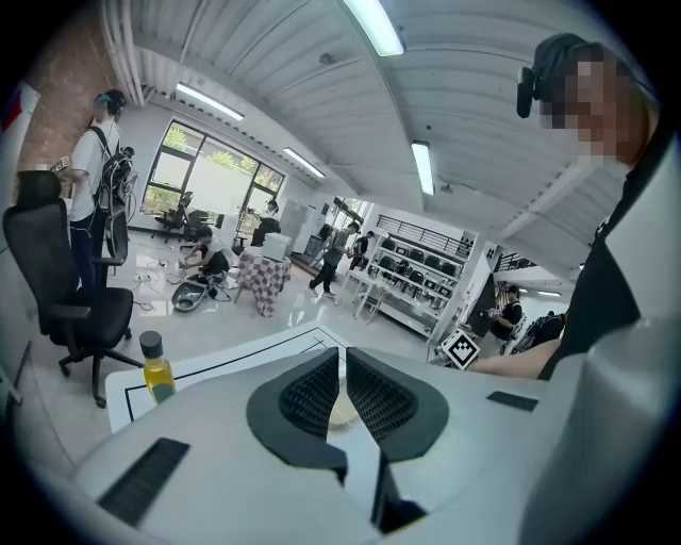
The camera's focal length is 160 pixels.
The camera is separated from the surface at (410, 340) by 3.02 meters.
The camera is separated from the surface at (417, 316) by 4.11 meters.
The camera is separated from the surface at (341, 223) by 5.51 meters.
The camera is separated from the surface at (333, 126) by 2.11 meters.
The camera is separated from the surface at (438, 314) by 3.16 meters.
